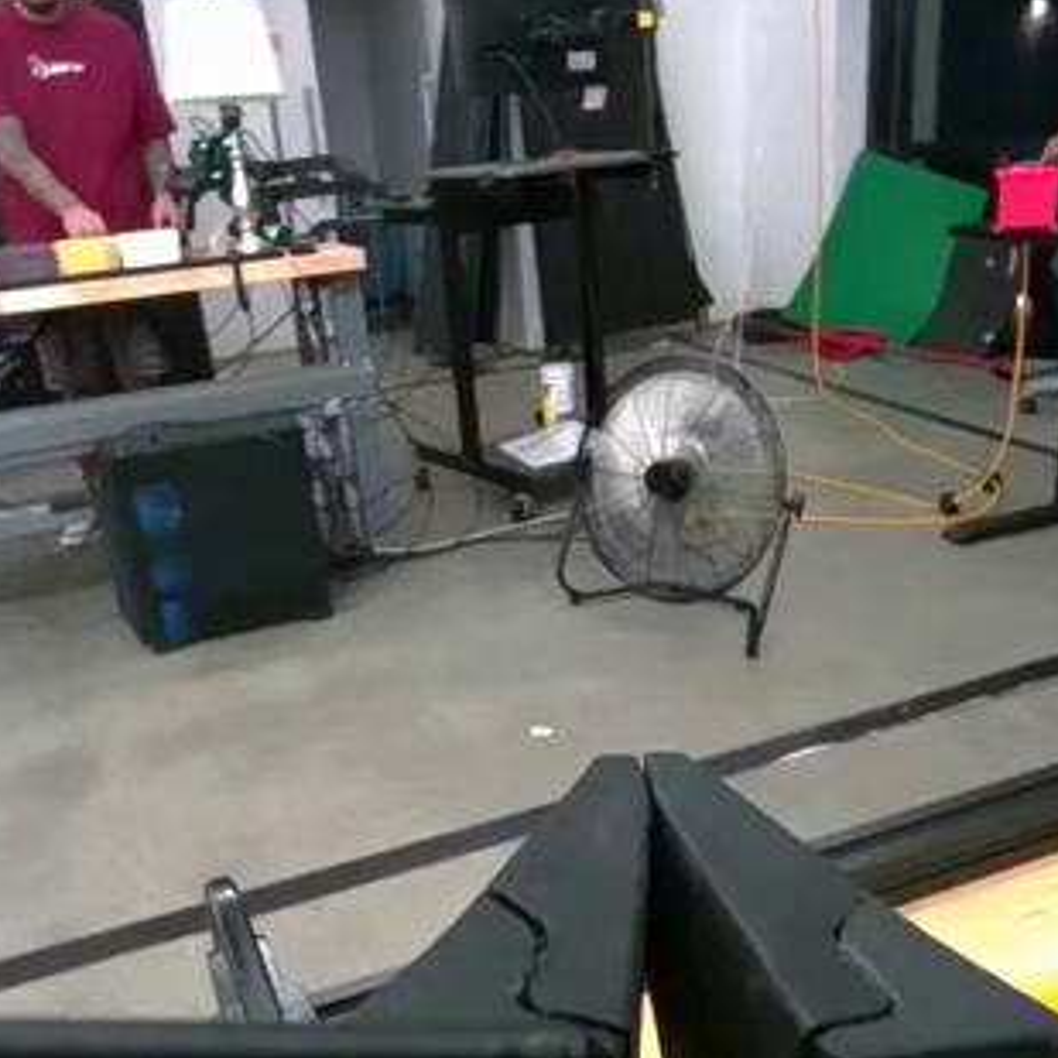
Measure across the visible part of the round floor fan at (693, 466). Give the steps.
True span: about 51.4 cm
Opposite edges: (655, 598), (723, 365)
Apparent span = sqrt((723 - 655)^2 + (598 - 365)^2) = 243 px
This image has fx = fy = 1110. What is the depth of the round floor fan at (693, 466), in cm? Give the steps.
Depth = focal length * true span / apparent span = 1110 * 51.4 / 243 = 234.8 cm
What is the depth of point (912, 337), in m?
4.473
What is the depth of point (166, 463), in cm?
237.9
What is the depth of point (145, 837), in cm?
188.4
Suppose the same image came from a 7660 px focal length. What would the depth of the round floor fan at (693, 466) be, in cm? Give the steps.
Depth = focal length * true span / apparent span = 7660 * 51.4 / 243 = 1620.3 cm
